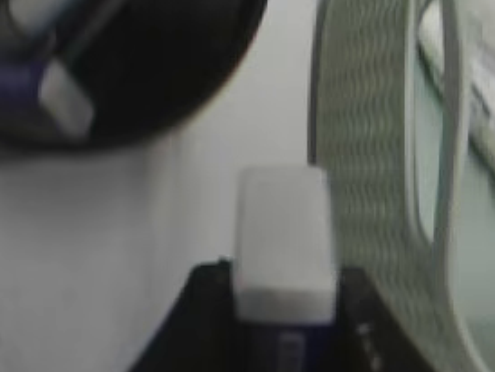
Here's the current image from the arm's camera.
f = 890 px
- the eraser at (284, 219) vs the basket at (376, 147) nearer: eraser
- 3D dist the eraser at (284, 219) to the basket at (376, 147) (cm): 12.2
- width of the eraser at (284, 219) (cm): 1.2
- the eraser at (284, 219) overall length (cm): 2.0
